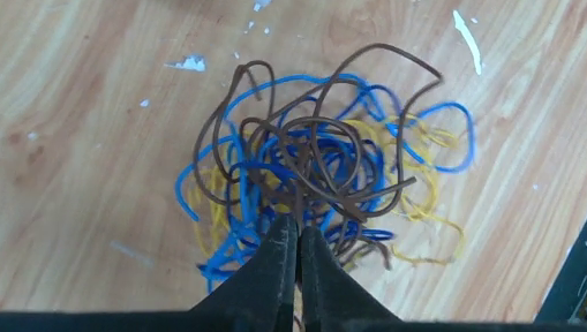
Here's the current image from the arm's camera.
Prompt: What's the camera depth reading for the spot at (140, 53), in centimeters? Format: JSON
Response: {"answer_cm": 22.7}

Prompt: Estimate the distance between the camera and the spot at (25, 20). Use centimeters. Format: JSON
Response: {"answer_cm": 21.8}

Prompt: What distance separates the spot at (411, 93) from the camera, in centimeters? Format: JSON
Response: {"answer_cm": 24.8}

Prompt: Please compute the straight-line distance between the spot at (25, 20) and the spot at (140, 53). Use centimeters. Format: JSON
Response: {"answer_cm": 5.0}

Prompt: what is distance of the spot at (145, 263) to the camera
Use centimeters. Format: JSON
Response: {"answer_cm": 23.7}

